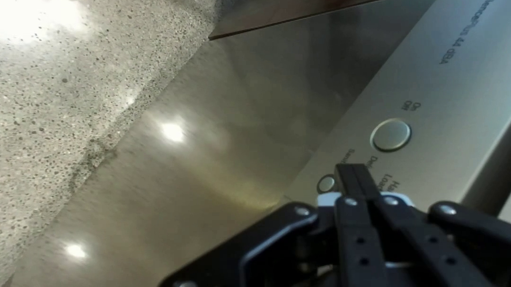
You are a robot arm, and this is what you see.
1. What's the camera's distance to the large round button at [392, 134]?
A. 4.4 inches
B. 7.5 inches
B. 7.5 inches
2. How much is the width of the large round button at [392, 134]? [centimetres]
2.2 centimetres.
